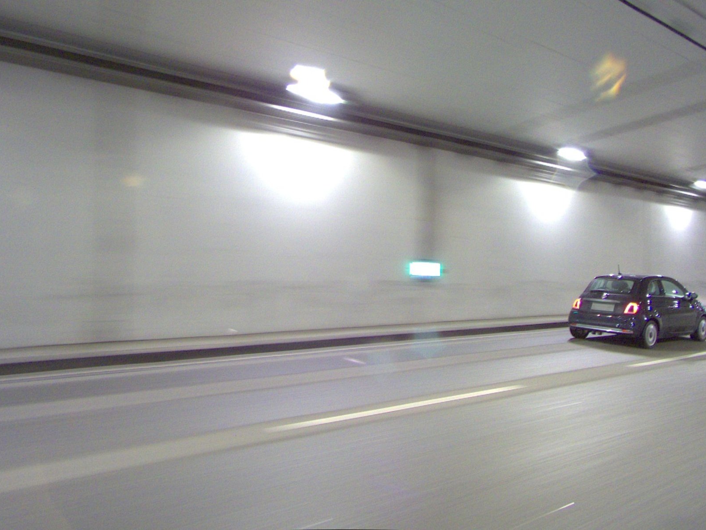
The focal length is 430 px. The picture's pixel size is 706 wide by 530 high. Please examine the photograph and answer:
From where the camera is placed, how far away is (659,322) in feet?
30.3

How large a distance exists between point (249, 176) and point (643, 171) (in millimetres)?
15514

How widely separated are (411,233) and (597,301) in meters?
4.38

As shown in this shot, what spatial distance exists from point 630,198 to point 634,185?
63 centimetres

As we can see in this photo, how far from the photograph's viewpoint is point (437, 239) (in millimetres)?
11502

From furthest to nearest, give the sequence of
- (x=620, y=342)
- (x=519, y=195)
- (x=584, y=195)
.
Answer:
1. (x=584, y=195)
2. (x=519, y=195)
3. (x=620, y=342)

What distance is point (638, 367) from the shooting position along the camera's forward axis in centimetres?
655

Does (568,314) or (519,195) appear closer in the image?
(568,314)

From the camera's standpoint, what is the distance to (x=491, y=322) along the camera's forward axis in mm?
10714

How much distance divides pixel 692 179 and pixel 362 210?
1513 cm

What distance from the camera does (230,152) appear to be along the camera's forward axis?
28.6 feet

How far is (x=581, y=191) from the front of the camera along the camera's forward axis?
1482cm

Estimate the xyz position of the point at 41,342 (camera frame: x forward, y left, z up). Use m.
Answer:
(6.79, 4.93, -1.17)

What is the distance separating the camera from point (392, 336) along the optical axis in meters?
8.74

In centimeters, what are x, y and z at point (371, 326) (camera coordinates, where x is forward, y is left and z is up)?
(943, -40, -128)

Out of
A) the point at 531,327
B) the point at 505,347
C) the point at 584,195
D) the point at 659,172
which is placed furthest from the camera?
the point at 659,172

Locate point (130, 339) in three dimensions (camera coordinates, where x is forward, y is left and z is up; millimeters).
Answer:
(7107, 3669, -1185)

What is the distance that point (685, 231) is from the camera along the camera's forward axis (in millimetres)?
18715

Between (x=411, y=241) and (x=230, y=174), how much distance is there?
4.72 meters

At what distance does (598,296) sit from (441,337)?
3.15 metres

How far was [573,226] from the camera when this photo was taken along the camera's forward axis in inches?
575

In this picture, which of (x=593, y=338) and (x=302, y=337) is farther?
(x=593, y=338)

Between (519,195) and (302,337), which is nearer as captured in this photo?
(302,337)
